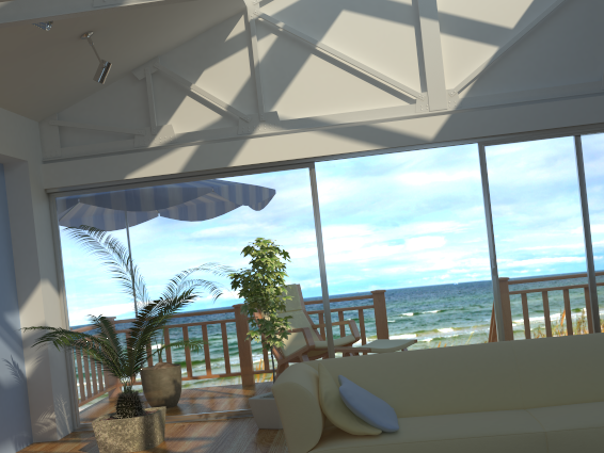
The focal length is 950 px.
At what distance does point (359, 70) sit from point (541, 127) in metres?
1.46

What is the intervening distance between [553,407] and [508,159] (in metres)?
3.05

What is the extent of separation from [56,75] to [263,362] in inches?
108

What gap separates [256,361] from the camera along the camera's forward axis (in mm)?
7569

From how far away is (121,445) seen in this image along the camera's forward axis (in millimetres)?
6448

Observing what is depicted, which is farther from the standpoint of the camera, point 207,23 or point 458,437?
point 207,23

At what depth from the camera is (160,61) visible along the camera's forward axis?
25.2 ft

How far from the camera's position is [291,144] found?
294 inches

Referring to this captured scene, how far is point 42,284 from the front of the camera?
24.0ft

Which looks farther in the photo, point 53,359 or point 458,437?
point 53,359

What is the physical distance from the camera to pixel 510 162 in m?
7.42

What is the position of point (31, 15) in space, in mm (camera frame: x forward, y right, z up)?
(3630, -1041, 812)

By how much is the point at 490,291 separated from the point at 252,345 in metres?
7.03

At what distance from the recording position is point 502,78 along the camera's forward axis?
747 cm

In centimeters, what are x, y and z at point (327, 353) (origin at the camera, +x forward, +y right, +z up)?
(753, 20, -101)

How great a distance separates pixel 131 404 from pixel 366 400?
102 inches

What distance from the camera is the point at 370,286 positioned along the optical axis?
46.0ft

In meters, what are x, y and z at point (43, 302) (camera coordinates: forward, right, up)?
(7.28, -2.02, -0.59)

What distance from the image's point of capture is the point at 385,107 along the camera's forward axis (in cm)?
753

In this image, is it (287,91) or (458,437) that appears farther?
(287,91)

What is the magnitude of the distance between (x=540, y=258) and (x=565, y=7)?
1.93 meters
